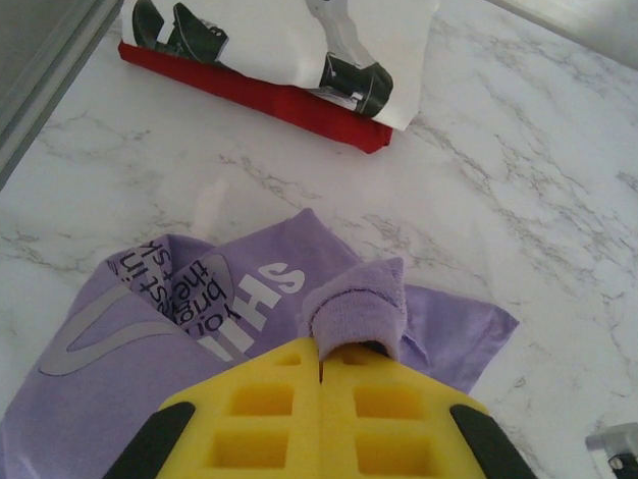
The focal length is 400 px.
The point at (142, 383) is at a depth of 8.8 inches.
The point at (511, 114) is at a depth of 17.3 inches.
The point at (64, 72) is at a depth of 13.7 inches.
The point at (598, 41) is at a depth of 19.7 inches.
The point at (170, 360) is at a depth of 9.1 inches.
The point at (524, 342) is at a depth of 14.4 inches.
